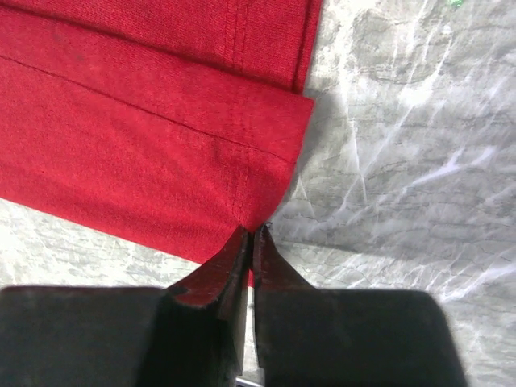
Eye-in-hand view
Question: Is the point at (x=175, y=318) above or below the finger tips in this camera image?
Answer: below

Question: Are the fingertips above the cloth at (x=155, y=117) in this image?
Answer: no

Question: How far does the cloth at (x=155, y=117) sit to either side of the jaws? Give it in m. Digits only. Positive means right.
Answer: -0.039

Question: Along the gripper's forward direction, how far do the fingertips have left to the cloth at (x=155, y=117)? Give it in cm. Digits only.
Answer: 2.3

